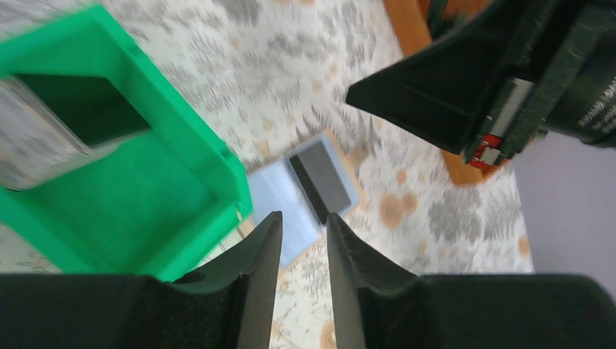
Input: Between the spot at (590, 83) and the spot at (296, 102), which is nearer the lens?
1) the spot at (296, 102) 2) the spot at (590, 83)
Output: 2
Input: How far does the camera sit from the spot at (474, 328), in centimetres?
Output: 3.0 centimetres.
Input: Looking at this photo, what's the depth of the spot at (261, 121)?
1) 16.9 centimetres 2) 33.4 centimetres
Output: 2
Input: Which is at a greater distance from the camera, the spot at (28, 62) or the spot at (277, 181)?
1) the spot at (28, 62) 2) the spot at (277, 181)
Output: 2
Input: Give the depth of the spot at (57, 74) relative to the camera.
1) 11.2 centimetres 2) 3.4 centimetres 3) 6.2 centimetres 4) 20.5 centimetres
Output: 4
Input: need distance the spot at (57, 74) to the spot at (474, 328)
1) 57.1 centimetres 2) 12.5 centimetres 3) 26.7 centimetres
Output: 3
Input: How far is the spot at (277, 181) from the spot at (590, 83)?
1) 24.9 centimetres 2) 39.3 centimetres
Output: 1
